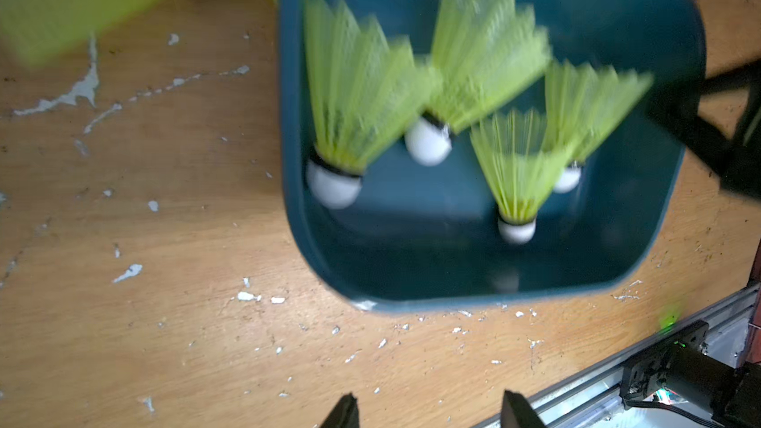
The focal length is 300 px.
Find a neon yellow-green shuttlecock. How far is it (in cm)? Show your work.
Location: (523, 161)
Edge pixels: (507, 114), (544, 201)
Size in the image = sqrt((544 - 507)^2 + (201 - 114)^2) = 95 px
Real size ≈ 5.8 cm
Depth = focal length * real size / size in the image = 300 * 5.8 / 95 = 18.3 cm
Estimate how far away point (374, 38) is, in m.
0.131
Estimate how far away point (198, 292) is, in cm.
15.6
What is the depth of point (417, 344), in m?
0.228
